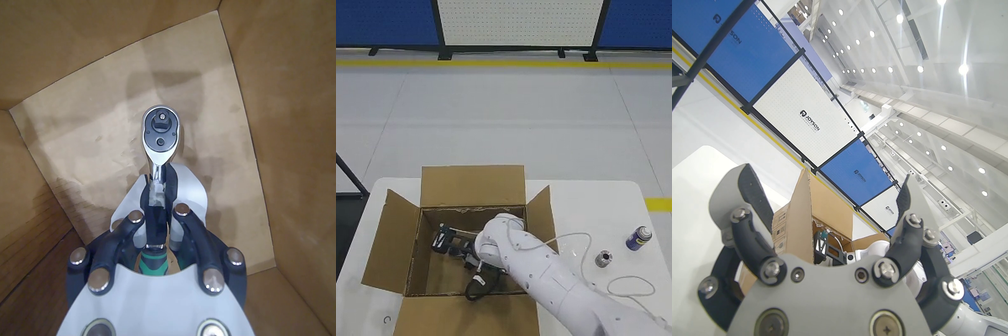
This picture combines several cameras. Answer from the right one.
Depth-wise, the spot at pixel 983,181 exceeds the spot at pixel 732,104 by 3.34 m.
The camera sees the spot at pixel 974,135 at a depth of 4.81 m.
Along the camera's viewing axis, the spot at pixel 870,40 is 6.13 m out.
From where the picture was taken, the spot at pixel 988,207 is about 5.64 m away.
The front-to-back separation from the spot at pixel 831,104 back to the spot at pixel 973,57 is 1.66 m.
